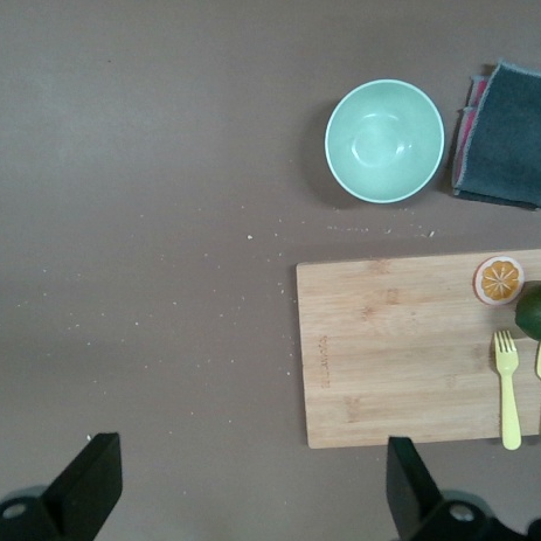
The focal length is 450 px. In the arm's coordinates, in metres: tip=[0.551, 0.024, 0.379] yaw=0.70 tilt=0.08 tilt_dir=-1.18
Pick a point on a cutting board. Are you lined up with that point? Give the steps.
Cutting board: pixel (397, 330)
Spot straight below the gripper: (283, 270)
Error right in the picture ≈ 0.136 m
Error up in the picture ≈ -0.070 m
Picture right, in the arm's axes = (cos(yaw), sin(yaw)) = (cos(0.70), sin(0.70)) = (0.765, 0.644)
Picture up, in the arm's axes = (-sin(yaw), cos(yaw)) = (-0.644, 0.765)
Move = error right * picture right + error up * picture up = 0.136 * (0.765, 0.644) + (-0.070) * (-0.644, 0.765) = (0.149, 0.034) m
New position = tip + move = (0.551, 0.024) + (0.149, 0.034) = (0.700, 0.058) m
Length of the move = sqrt(0.149^2 + 0.034^2) = 0.153 m
Lined up (within 0.02 m)? 0.153 >= 0.02, so no
